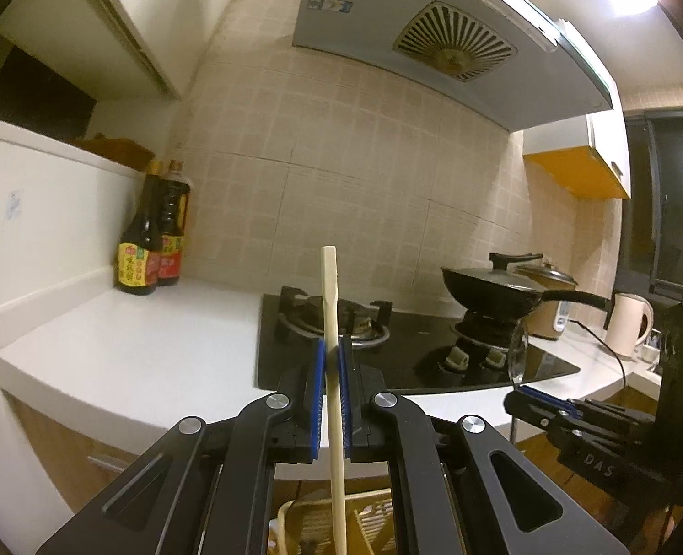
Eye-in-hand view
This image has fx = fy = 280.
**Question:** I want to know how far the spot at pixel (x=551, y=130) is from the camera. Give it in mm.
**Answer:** 769 mm

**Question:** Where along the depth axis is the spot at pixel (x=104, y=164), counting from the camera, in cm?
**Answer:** 34.4 cm

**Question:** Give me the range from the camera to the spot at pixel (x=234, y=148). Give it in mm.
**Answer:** 678 mm

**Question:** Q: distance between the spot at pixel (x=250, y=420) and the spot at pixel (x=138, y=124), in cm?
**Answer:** 87.8 cm

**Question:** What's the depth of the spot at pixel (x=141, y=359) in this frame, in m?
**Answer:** 0.262 m

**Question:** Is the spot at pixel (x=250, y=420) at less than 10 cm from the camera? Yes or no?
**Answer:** yes

